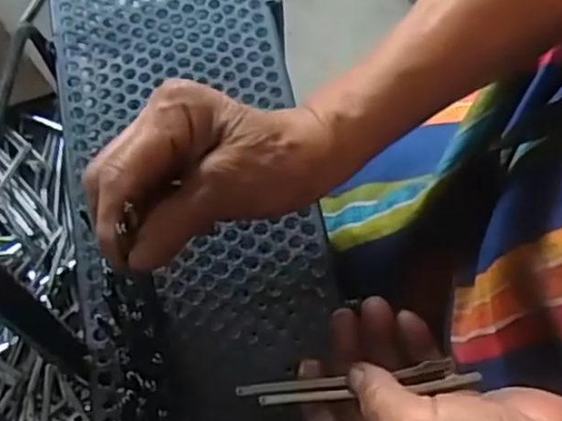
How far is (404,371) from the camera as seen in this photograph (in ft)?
1.148

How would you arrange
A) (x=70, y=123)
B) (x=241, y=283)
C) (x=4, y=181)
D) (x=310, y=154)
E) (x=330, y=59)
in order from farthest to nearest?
(x=330, y=59) → (x=4, y=181) → (x=70, y=123) → (x=241, y=283) → (x=310, y=154)

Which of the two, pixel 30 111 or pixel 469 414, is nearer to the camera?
pixel 469 414

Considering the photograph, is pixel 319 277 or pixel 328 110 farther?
pixel 319 277

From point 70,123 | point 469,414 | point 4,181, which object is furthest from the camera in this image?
point 4,181

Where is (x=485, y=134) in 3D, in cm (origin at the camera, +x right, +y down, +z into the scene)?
(13.1, -4.9, 46.3)

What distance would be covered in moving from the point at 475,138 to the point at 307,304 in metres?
0.161

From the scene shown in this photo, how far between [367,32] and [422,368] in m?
0.946

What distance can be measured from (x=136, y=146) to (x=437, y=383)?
0.180 metres

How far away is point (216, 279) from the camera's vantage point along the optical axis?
0.403 m

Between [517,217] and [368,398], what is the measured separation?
150 mm

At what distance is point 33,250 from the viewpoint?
470 millimetres

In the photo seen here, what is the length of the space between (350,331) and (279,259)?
70mm

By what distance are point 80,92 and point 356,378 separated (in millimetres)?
250

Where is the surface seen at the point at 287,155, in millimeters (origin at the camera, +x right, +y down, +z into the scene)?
(3, -25, 324)

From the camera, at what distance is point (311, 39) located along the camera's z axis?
1.188m

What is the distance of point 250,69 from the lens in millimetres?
460

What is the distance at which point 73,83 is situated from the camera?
0.456 meters

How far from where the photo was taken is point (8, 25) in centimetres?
55.7

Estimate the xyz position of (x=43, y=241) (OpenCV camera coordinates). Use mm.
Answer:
(-162, 21, 487)

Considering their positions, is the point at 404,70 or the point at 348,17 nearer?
the point at 404,70

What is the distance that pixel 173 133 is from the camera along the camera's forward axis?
311 mm

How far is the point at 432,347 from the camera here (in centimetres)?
35.9
